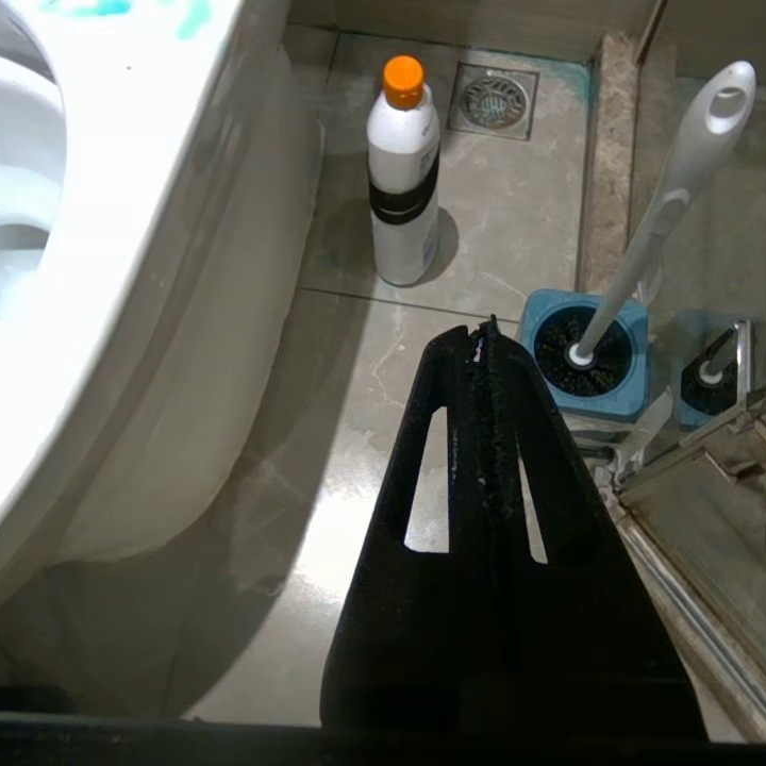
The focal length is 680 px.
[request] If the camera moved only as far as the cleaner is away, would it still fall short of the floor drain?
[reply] yes
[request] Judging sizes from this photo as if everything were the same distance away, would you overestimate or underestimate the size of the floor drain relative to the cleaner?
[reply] underestimate
